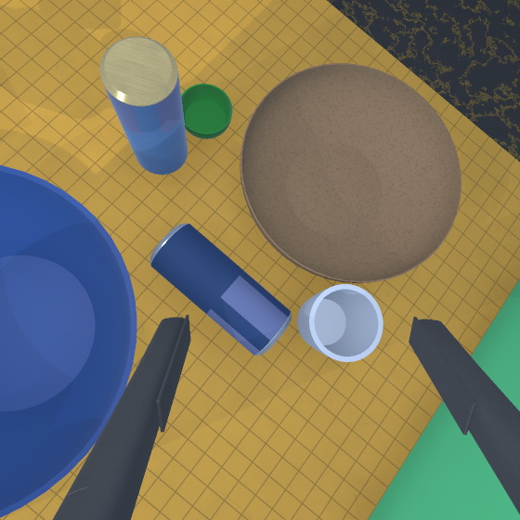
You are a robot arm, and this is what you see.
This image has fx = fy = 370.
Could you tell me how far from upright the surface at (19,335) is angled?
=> 90 deg.
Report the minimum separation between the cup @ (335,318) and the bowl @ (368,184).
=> 0.3 centimetres.
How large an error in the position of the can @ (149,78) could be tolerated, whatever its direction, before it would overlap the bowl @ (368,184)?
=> 5.3 centimetres.
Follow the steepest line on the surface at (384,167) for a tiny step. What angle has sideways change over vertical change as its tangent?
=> 66 deg.
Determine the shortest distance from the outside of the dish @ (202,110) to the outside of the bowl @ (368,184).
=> 3.1 centimetres.
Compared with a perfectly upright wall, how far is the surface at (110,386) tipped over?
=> 25 deg.
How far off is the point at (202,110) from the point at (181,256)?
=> 17.6 centimetres.
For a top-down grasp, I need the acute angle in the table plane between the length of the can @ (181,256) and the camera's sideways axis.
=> 40 deg.
